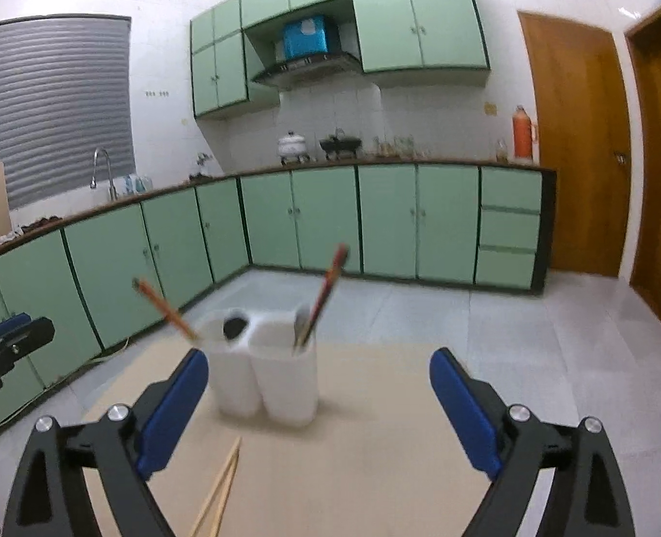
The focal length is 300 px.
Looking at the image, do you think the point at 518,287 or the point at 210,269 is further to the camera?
the point at 210,269

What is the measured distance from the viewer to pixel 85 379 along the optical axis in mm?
1066

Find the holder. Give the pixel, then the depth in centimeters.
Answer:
(269, 377), 31.8 centimeters

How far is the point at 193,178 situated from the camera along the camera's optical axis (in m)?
1.907

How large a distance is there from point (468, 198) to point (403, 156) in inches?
18.74

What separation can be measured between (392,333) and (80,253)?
1.623 meters

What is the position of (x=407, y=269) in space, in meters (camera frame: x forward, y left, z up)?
(1.852, -0.493, -0.005)

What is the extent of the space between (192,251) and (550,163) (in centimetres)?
260.2

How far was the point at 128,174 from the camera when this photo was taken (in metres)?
1.752

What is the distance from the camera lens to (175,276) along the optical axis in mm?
1658

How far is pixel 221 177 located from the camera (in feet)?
6.552

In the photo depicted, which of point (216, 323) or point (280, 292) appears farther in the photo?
point (280, 292)

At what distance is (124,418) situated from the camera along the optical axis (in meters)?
0.062

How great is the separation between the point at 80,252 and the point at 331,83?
2153mm

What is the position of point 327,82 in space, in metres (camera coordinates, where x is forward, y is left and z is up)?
(2.099, 0.011, 1.532)

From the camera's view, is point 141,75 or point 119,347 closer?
point 119,347

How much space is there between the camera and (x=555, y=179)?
4.102 ft

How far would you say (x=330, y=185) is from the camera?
6.104 feet
